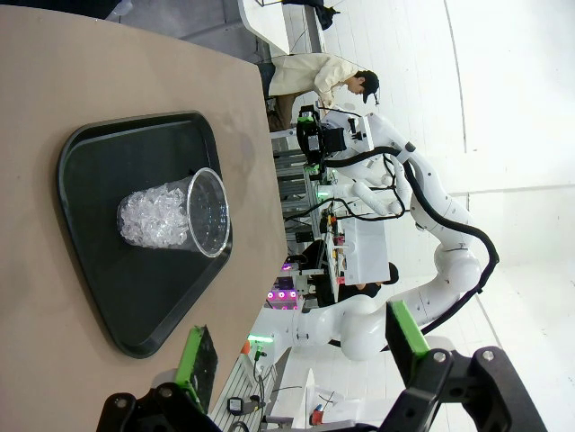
From this vantage point, how far off is point <407, 154> in mm? A rough figure will do. Answer in a sentence.
It's about 773 mm away.
Need the farther of point <168, 350> and point <307, 143> from the camera. Answer in a sentence.
It's point <307, 143>.
Which object has the greater depth, the iced cup at <175, 219> or point <500, 100>? Answer in a sentence.
Point <500, 100> is the more distant one.
Camera distance of point <93, 167> in mm? A rough figure will do. Tell me briefly.
Approximately 288 mm.
Is point <222, 99> less than 850 mm away from where the picture was taken?
yes
